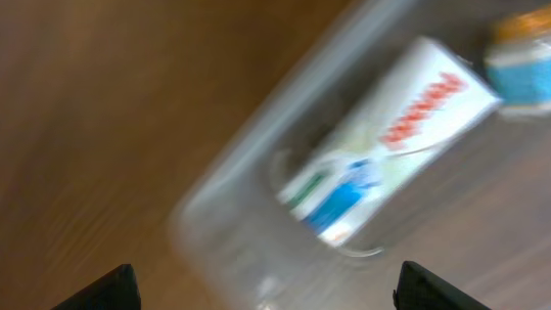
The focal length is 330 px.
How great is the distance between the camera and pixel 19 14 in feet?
0.855

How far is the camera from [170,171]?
261 millimetres

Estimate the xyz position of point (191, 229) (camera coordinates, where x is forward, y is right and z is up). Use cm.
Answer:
(26.8, -6.8, -6.1)

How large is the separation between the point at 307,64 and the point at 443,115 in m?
0.089

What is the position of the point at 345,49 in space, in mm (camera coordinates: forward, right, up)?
(212, 44, 66)

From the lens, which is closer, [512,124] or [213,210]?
[512,124]

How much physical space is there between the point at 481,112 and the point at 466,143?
0.038 m

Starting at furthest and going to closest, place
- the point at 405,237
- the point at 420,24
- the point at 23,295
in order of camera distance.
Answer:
the point at 23,295 > the point at 405,237 > the point at 420,24

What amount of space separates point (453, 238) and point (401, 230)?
0.034 m

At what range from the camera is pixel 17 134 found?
28.7cm

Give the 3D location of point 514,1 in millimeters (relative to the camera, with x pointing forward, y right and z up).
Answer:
(187, 133, 85)

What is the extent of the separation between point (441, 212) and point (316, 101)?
0.365 ft

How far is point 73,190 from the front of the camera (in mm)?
287

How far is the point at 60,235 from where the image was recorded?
302mm

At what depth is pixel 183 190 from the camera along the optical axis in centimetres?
26.2

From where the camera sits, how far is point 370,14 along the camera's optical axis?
204mm

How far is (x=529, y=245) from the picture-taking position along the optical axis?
0.214 meters

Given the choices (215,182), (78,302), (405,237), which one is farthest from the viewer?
(215,182)

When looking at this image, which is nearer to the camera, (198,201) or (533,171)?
(533,171)

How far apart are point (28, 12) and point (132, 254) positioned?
212 millimetres

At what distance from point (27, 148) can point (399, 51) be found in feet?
1.026

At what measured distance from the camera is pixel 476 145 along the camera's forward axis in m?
0.207

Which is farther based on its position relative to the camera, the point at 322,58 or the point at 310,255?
the point at 310,255
